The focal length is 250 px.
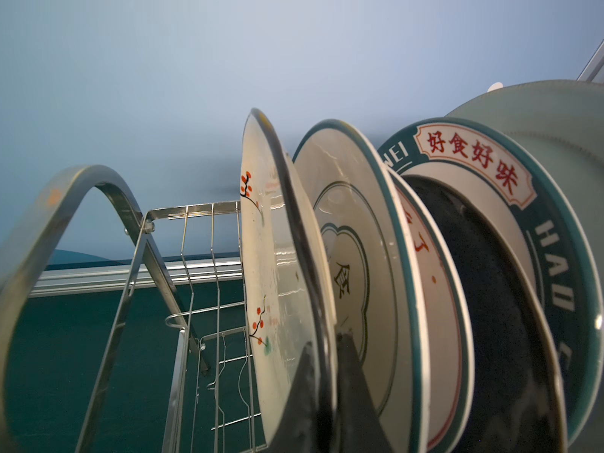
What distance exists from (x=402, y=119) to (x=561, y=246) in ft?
1.138

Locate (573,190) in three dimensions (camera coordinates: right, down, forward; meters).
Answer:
(0.159, -0.019, 0.137)

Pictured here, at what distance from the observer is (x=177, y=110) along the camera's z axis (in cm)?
34.3

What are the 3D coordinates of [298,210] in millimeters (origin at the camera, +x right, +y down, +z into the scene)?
(-1, -5, 83)

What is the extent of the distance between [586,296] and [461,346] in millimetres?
48

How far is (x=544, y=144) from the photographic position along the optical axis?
15.0 centimetres

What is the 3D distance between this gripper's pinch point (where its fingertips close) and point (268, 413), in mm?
125

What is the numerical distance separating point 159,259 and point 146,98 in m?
0.205

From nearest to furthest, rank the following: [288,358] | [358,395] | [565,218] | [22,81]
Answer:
[358,395], [565,218], [288,358], [22,81]

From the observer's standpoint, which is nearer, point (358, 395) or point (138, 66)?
point (358, 395)

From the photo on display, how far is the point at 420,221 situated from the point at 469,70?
380mm

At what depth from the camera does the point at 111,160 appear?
1.248ft

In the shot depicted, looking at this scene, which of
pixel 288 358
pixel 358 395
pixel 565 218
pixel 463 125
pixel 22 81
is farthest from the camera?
pixel 22 81

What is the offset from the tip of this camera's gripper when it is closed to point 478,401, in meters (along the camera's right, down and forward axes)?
(0.063, 0.019, 0.001)

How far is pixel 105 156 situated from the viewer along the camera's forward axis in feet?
1.233

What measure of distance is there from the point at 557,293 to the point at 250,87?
353 mm

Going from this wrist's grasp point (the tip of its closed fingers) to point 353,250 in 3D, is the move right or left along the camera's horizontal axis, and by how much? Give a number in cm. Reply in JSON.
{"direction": "right", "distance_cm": 2.3}

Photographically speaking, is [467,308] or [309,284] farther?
[467,308]

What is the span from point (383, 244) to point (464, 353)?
0.168 ft

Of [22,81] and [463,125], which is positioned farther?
[22,81]

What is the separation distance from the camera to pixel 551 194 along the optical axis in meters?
0.098

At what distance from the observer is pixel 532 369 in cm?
8.4

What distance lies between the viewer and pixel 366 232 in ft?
0.390

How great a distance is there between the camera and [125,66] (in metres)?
0.302

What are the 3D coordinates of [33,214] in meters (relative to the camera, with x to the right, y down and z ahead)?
(-0.126, -0.006, 0.127)

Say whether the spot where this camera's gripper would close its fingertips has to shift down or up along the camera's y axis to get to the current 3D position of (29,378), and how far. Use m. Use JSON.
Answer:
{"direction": "down", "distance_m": 0.179}

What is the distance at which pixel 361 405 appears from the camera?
0.217ft
